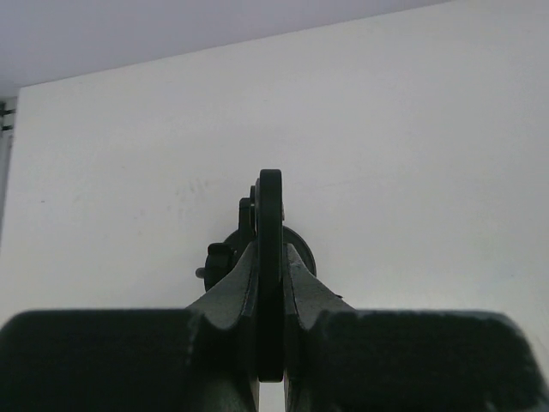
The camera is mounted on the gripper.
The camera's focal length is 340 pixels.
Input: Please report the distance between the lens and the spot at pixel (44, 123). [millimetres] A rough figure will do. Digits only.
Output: 503
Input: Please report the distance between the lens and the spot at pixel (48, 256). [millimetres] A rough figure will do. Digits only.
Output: 431
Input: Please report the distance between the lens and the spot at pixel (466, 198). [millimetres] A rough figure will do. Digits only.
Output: 395
